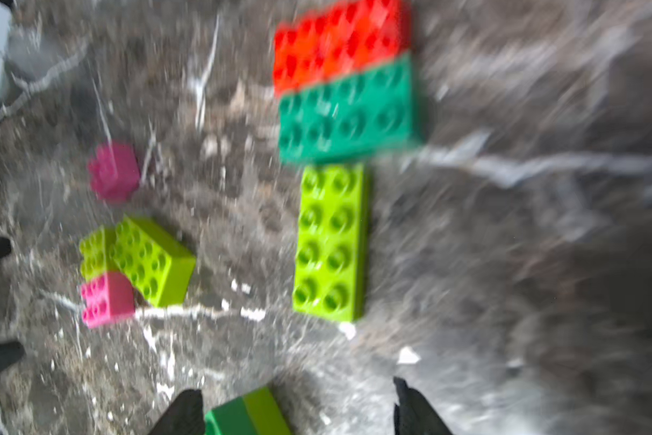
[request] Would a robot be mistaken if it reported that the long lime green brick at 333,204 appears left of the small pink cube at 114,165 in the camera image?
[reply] Yes.
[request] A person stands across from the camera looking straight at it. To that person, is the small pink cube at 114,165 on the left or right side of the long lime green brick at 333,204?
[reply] Right.
